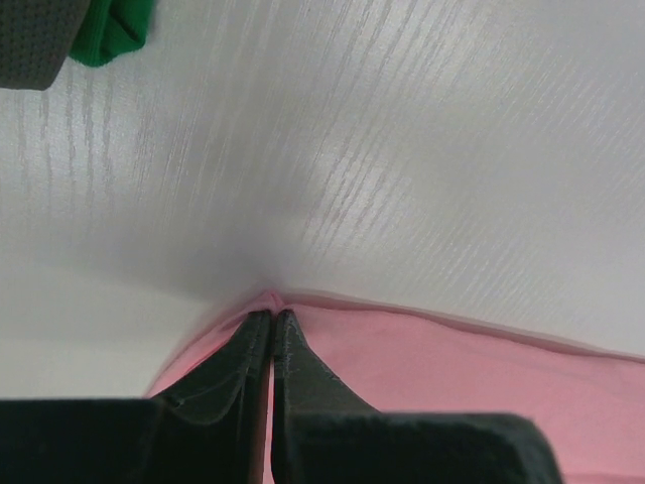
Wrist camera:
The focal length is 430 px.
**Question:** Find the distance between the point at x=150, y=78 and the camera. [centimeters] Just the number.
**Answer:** 9.8

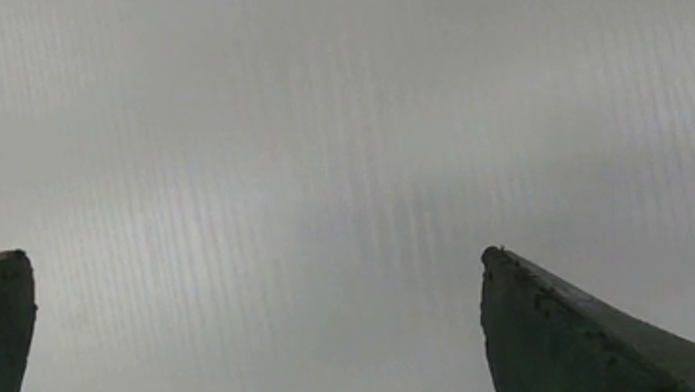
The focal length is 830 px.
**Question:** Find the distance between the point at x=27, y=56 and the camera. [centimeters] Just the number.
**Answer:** 29.1

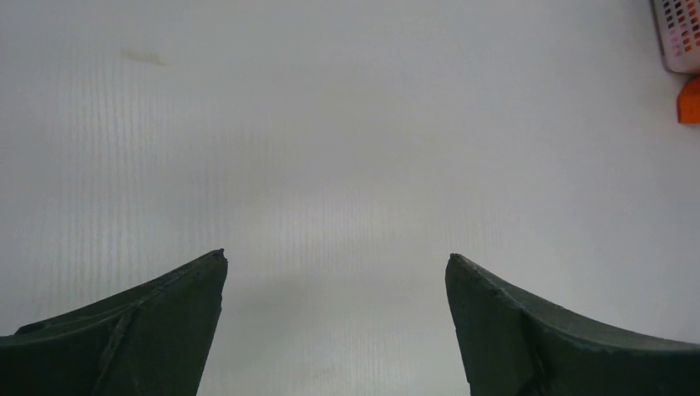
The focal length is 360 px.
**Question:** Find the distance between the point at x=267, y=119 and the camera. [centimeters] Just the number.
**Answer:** 27.8

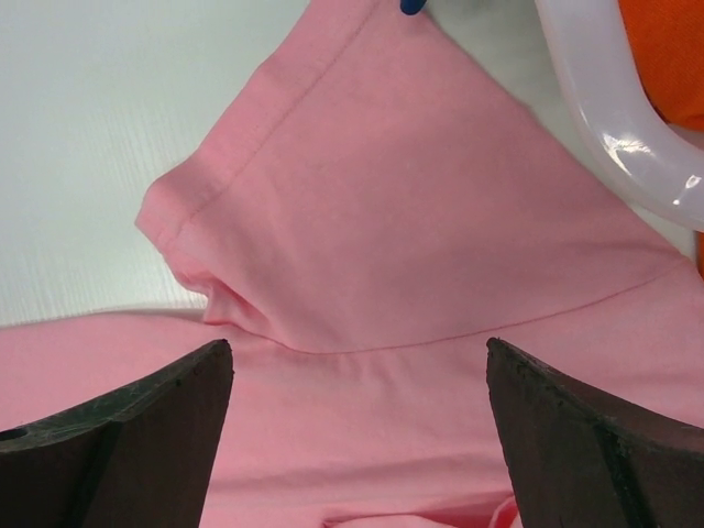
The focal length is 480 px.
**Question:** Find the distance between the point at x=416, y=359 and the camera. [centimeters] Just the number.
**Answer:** 21.4

